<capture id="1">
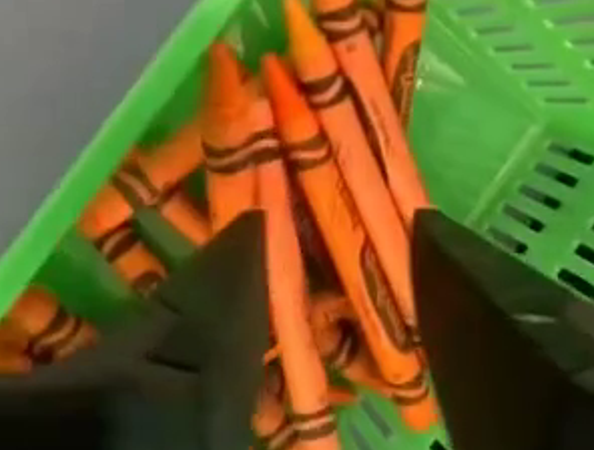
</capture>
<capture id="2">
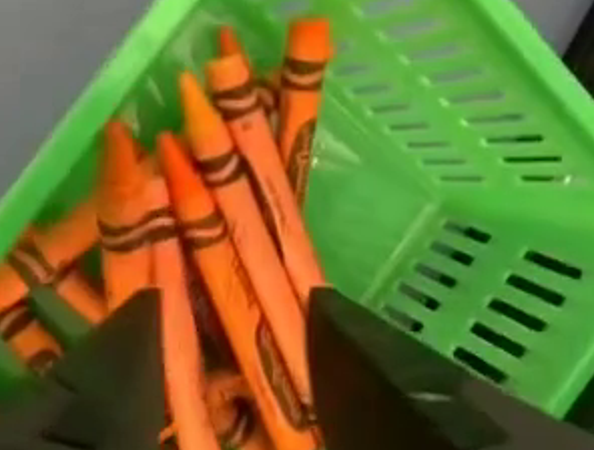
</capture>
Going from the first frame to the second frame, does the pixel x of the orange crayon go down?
yes
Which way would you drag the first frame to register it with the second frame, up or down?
down
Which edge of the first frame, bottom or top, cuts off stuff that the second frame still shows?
top
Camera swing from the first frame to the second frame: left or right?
right
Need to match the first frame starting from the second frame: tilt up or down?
down
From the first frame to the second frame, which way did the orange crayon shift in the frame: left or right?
left
